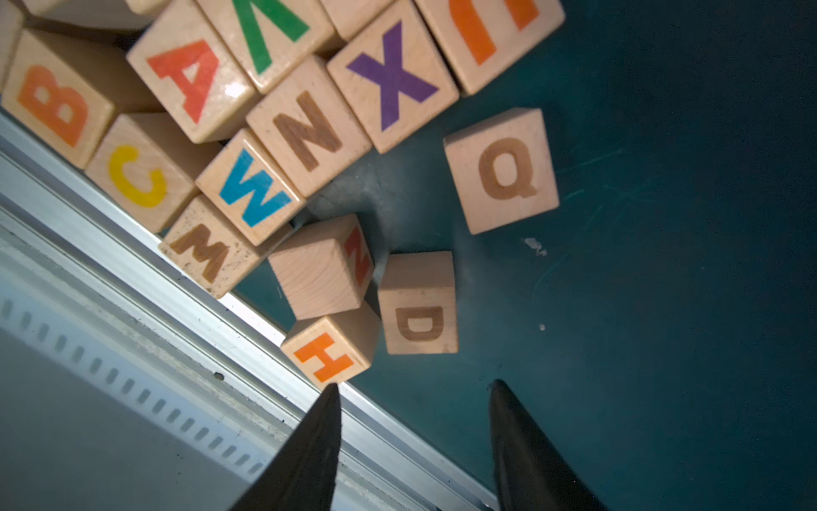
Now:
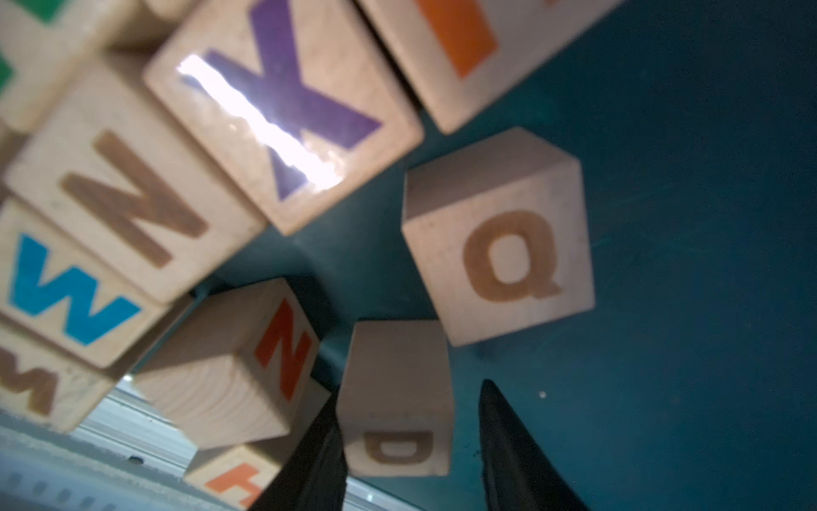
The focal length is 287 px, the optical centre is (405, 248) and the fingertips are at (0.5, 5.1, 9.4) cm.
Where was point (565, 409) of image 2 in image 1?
[561, 340]
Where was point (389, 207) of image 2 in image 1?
[431, 159]
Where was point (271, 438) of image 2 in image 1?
[347, 311]
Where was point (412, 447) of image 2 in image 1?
[429, 324]
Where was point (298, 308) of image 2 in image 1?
[363, 237]
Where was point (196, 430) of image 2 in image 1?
[299, 301]
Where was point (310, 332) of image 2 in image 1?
[369, 257]
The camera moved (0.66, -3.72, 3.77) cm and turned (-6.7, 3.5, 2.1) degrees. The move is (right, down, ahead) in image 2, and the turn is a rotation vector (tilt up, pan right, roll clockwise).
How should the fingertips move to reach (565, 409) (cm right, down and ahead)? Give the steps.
In image 1: (561, 340)
Lens distortion: small
With the camera's turn undone = (561, 340) rotated by (6.7, -3.5, -2.1) degrees = (537, 297)
Shift in y = 297 - 409 = -112 px
Pixels from centre = 297 - 248 = 49 px
Depth = (focal length * move down - pixels from centre * move ahead) / shift = (287 * (-3.72) - 49 * 3.77) / (-112) = (-1067.64 - 184.73) / (-112) = -1252.37 / (-112) = 11.2 cm
Right of the camera: about 6.3 cm
Down from the camera: about 5.9 cm
From the fingertips = (right, down, depth) - fingertips = (6.3, 5.9, 11.2) - (0.5, 5.1, 9.4) = (5.8, 0.8, 1.8) cm
Is that point where the fingertips would close? no
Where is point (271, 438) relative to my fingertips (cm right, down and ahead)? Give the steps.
In image 1: (347, 311)
Lens distortion: small
With the camera's turn undone = (347, 311) rotated by (6.7, -3.5, -2.1) degrees = (332, 280)
Shift in y = 280 - 438 = -158 px
Pixels from centre = 280 - 248 = 32 px
Depth = (focal length * move down - pixels from centre * move ahead) / shift = (287 * (-3.72) - 32 * 3.77) / (-158) = (-1067.64 - 120.64) / (-158) = -1188.28 / (-158) = 7.5 cm
Right of the camera: about -3.5 cm
Down from the camera: about 4.7 cm
From the fingertips = (right, down, depth) - fingertips = (-3.5, 4.7, 7.5) - (0.5, 5.1, 9.4) = (-4.0, -0.4, -1.9) cm
Is that point where the fingertips would close? maybe
